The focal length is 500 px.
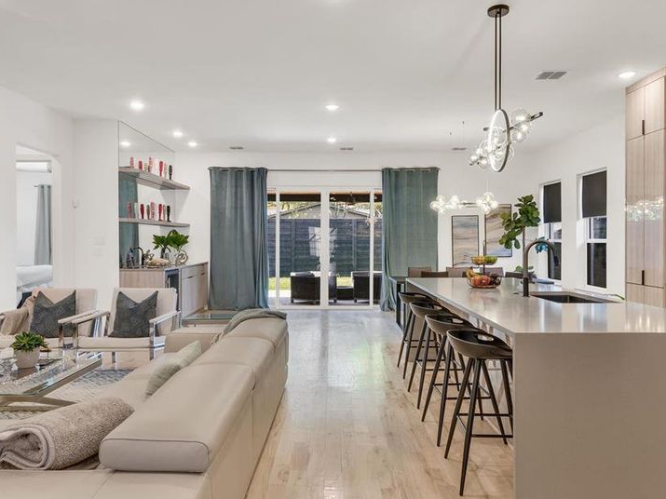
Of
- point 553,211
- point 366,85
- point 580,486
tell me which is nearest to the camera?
point 580,486

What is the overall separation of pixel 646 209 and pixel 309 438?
3.97m

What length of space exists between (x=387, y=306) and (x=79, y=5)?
664cm

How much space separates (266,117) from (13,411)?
13.9 feet

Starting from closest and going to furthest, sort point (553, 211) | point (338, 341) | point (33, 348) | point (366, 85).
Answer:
point (33, 348) < point (366, 85) < point (338, 341) < point (553, 211)

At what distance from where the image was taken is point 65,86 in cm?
517

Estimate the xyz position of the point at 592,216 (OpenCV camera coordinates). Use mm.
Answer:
(3742, -476, 7136)

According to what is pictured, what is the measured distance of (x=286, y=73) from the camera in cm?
471

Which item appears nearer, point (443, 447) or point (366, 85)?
point (443, 447)

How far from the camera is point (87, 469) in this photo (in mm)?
1653

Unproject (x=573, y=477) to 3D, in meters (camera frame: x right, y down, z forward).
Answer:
(1.01, 0.96, 2.08)

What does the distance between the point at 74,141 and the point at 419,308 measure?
17.2 feet

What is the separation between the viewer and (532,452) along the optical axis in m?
2.07

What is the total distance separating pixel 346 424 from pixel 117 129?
5.14 m

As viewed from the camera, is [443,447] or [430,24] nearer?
[443,447]

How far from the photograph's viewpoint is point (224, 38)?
155 inches

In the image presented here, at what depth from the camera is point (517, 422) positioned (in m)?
2.07

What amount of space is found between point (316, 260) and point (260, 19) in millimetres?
5816

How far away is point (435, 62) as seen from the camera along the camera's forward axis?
4.44 meters

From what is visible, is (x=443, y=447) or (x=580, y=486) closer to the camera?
(x=580, y=486)

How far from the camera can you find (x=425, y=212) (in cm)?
880

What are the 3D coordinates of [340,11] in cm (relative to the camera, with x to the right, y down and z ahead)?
(5, -166, 348)

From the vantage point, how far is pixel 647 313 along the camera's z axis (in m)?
2.62
